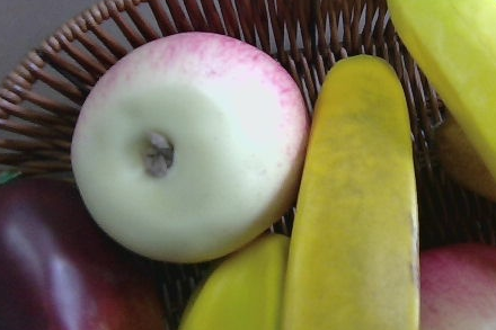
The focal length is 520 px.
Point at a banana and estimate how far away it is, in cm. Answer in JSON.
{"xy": [352, 301], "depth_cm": 12.3}
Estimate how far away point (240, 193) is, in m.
0.16
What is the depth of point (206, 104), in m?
0.16
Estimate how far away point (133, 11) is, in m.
0.20
